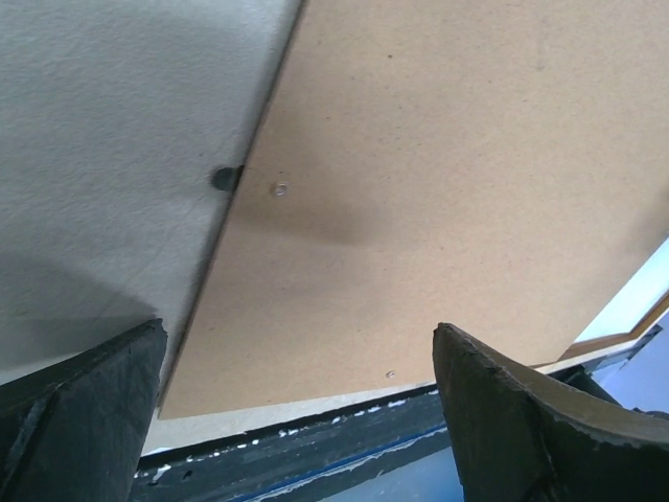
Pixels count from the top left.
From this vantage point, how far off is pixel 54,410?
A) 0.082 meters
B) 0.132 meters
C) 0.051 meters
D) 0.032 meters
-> A) 0.082 meters
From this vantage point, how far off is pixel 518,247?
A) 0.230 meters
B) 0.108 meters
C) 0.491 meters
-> A) 0.230 meters
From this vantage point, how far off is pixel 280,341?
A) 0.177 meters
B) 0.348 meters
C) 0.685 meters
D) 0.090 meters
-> A) 0.177 meters
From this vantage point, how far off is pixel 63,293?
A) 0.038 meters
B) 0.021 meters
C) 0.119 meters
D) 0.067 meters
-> C) 0.119 meters
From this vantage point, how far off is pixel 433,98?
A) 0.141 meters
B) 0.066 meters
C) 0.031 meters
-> A) 0.141 meters
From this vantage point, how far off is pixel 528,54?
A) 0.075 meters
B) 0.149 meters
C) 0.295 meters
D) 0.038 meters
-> B) 0.149 meters
